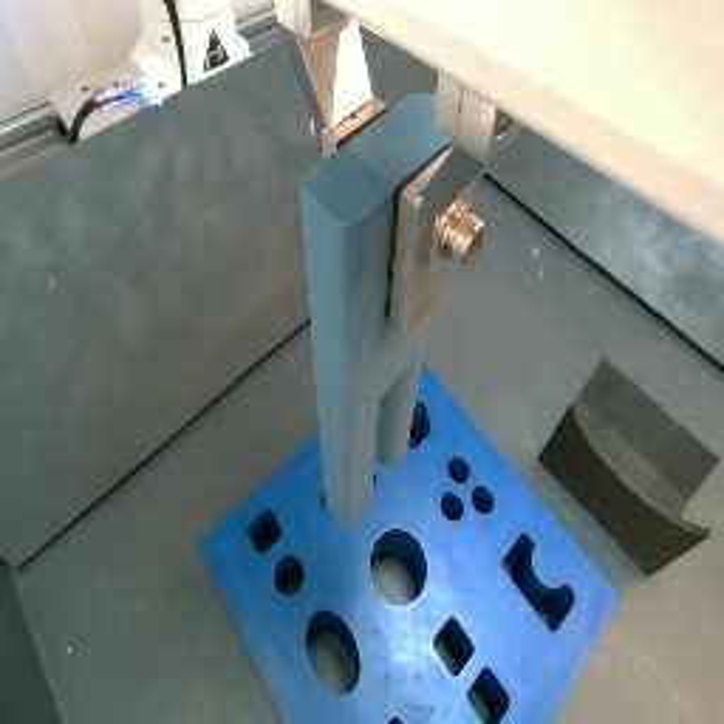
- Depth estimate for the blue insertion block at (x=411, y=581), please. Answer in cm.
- 37.3cm
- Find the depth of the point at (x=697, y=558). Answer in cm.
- 39.7cm
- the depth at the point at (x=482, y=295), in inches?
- 20.9in
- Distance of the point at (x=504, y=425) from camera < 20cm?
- no
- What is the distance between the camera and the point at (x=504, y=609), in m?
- 0.323m
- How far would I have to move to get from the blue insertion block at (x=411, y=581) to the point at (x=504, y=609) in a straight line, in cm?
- 8.0cm
